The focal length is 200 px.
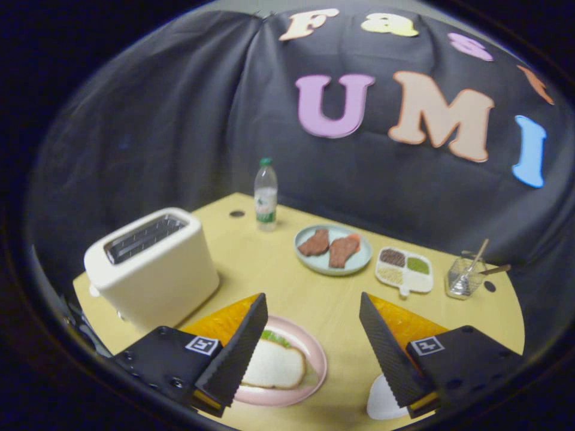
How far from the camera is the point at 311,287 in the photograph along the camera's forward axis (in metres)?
0.39

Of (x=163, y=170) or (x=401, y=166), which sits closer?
(x=401, y=166)

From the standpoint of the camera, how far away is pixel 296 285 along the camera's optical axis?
0.40 meters

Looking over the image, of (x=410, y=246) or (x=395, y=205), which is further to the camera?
(x=395, y=205)

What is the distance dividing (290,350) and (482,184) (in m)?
0.75

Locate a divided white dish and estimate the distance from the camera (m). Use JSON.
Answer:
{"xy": [404, 273], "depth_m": 0.403}

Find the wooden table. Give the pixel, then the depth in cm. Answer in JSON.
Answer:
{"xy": [316, 299], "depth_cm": 35.7}

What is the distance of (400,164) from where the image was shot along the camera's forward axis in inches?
21.71

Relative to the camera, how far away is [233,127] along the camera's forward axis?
85.2cm

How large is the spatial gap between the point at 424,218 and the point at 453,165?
0.24 meters

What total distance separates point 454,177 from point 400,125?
270 millimetres

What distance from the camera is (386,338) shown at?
0.07 metres

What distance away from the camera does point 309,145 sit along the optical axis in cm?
70.5

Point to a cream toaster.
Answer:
(154, 267)

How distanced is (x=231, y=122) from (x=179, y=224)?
0.77 meters

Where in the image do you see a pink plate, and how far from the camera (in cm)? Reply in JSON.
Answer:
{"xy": [313, 359], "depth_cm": 21.3}

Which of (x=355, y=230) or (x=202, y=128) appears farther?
(x=202, y=128)

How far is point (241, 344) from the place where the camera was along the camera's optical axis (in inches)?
3.16

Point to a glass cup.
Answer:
[462,279]

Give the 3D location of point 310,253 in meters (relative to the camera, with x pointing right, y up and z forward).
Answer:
(0.057, -0.110, 0.485)

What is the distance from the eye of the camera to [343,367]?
0.20 metres

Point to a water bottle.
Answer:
(266, 195)

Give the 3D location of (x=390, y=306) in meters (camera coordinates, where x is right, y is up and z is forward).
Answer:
(0.067, -0.071, 0.105)
